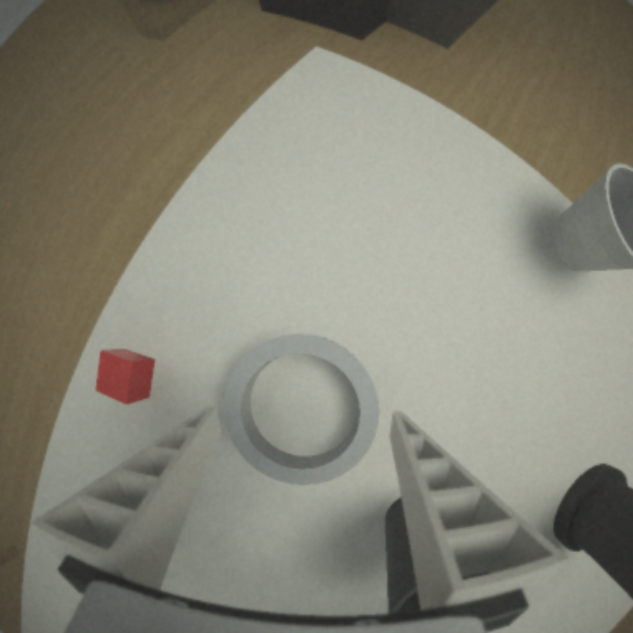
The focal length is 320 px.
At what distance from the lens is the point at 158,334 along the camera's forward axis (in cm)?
22.8

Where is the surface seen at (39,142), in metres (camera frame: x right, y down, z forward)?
(-1.390, -0.874, 1.012)

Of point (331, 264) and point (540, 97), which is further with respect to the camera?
point (540, 97)

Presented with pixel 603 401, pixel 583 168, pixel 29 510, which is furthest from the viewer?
pixel 29 510

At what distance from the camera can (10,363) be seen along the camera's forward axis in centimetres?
94.1

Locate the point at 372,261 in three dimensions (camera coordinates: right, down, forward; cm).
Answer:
(4.0, -3.9, 22.1)

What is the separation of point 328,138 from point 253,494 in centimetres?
28.3

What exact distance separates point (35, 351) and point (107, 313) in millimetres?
1178

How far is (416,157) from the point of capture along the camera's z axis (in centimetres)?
22.5

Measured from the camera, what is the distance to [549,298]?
0.691 ft

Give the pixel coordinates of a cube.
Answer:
[125,374]

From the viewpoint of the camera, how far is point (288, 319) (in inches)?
8.77

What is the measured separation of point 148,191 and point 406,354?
3.455 feet

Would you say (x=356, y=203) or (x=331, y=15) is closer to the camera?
(x=356, y=203)

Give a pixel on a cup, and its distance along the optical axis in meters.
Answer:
(598, 233), 0.150 meters

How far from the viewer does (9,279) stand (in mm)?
967

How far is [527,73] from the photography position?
878mm

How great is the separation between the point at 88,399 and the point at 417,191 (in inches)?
12.80

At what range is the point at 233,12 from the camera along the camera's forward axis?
3.225 ft
